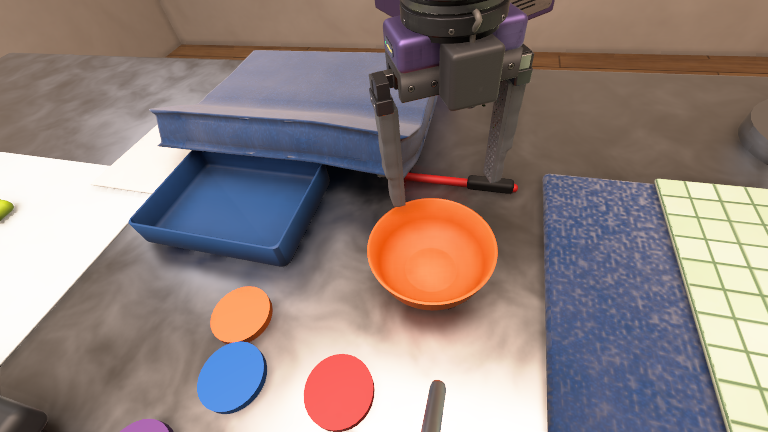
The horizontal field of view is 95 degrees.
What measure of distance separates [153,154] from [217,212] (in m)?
0.176

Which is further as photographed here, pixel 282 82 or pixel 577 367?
pixel 282 82

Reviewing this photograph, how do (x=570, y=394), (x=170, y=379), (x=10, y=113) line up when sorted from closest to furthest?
1. (x=570, y=394)
2. (x=170, y=379)
3. (x=10, y=113)

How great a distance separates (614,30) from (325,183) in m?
2.285

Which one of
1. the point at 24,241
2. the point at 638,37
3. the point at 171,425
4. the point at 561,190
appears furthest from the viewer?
the point at 638,37

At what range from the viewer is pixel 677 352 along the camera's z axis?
10.25 inches

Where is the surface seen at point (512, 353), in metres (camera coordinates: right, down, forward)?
(0.103, 0.110, 0.283)

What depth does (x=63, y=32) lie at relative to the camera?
2021mm

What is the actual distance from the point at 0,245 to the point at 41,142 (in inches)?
8.88

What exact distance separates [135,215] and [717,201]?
0.584 m

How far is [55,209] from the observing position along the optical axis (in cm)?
44.7

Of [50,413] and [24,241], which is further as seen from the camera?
[24,241]

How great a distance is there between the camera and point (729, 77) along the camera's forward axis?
486 mm

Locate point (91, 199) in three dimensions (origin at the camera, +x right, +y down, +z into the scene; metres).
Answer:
(-0.373, -0.021, 0.453)

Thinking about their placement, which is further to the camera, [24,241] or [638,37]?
[638,37]

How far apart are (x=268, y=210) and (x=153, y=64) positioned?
528 millimetres

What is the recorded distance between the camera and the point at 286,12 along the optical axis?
93.49 inches

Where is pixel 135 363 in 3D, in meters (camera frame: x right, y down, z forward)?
(-0.217, 0.129, 0.310)

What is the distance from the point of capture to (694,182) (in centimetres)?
35.3

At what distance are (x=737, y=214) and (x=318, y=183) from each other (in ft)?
1.327

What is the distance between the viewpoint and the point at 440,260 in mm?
337

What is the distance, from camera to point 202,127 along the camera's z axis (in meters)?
0.411

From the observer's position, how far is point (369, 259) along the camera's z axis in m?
0.300
